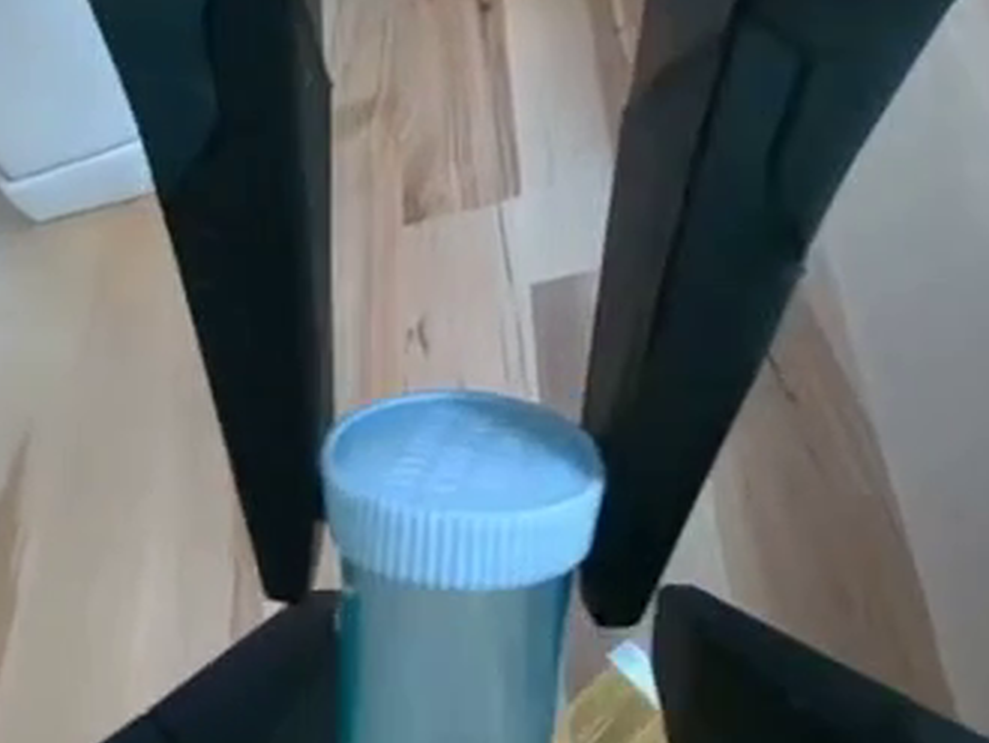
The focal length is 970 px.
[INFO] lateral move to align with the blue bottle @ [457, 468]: 0.7cm left
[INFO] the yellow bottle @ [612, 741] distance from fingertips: 13.4cm
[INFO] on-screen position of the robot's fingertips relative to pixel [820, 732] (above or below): above
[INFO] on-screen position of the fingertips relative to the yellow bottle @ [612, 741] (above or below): above
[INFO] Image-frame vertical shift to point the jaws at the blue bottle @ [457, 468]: up
